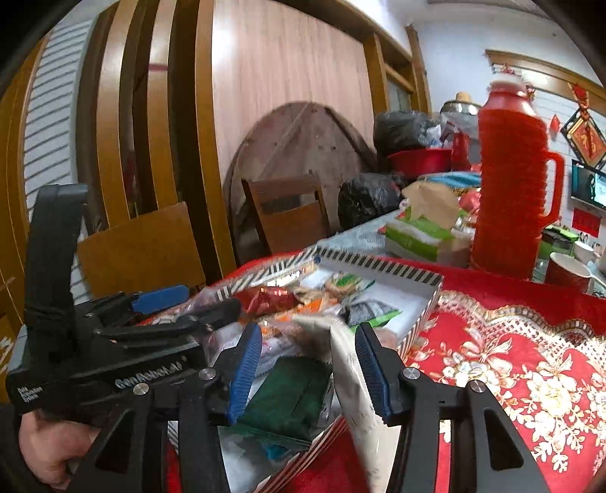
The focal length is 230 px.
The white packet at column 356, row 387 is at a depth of 117 millimeters.
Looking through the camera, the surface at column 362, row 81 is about 1387 millimeters away.
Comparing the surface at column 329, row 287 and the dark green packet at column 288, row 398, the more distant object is the surface at column 329, row 287.
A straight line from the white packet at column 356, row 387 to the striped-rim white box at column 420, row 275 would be 223 millimeters long.
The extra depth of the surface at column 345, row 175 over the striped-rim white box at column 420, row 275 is 1065 millimeters.
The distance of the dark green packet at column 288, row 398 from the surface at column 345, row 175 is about 1410 millimeters.
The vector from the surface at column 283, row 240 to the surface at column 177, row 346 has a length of 786 millimeters.
